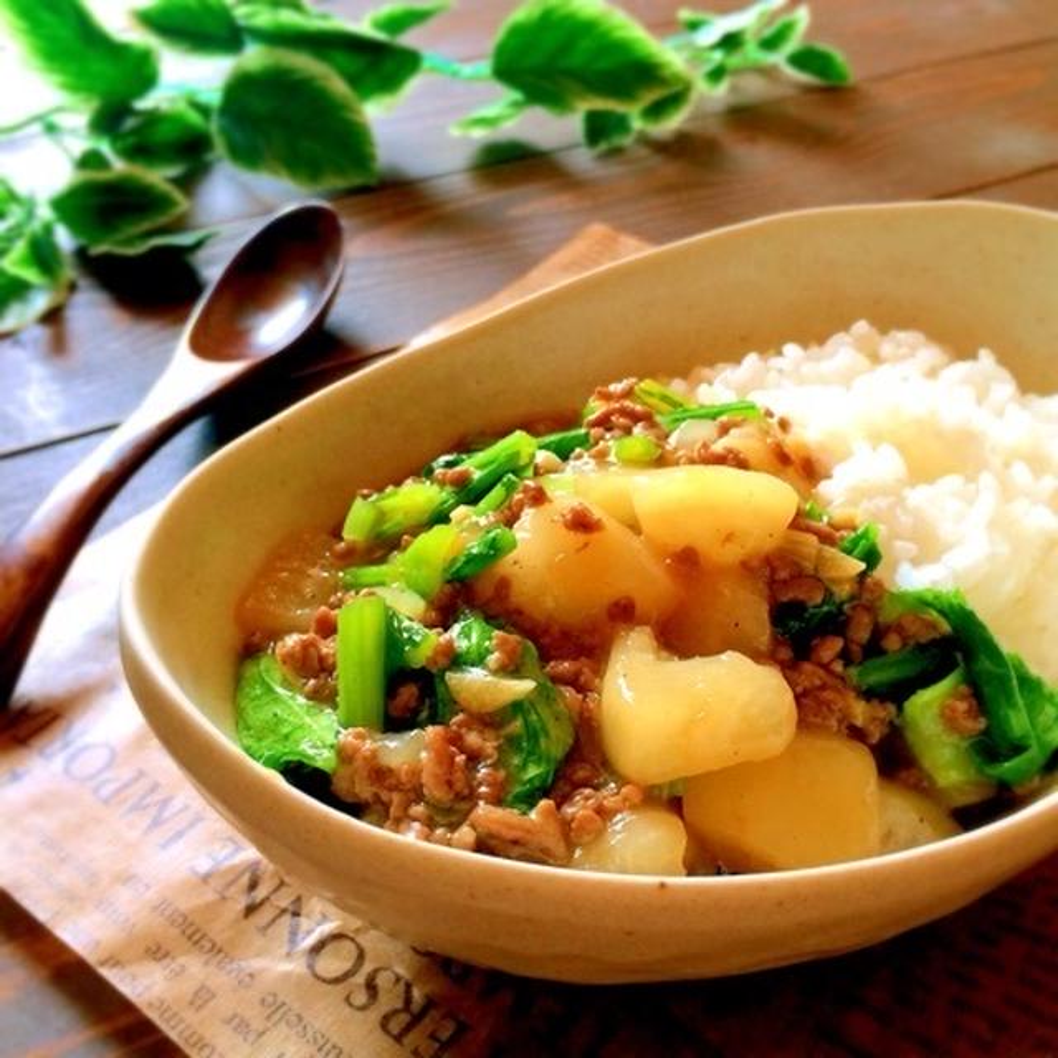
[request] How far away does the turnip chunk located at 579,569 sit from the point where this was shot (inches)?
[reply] That's 15.6 in.
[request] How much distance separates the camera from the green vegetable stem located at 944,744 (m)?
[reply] About 0.396 m.
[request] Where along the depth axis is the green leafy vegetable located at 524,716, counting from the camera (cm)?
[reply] Approximately 38.0 cm.
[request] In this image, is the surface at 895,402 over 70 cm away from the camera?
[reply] no
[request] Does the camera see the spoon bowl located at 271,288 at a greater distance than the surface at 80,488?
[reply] yes
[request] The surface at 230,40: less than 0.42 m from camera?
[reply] no
